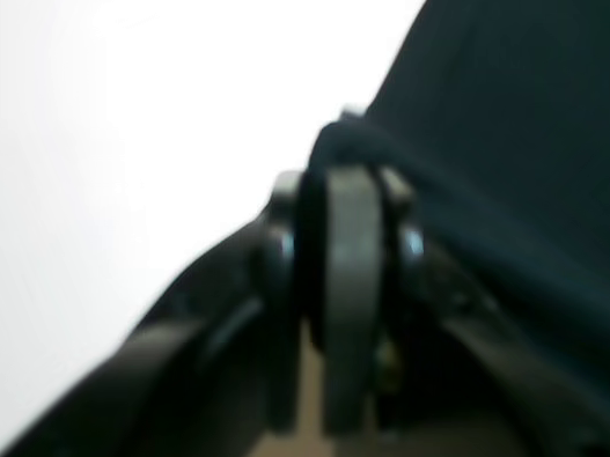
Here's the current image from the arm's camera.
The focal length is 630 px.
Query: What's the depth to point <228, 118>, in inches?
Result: 9.1 in
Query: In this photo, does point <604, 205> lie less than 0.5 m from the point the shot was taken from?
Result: yes
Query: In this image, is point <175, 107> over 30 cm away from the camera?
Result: no
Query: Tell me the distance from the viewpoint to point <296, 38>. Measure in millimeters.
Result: 246 mm
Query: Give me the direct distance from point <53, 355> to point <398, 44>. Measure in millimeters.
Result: 168 mm
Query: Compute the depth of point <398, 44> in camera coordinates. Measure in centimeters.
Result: 24.8 cm
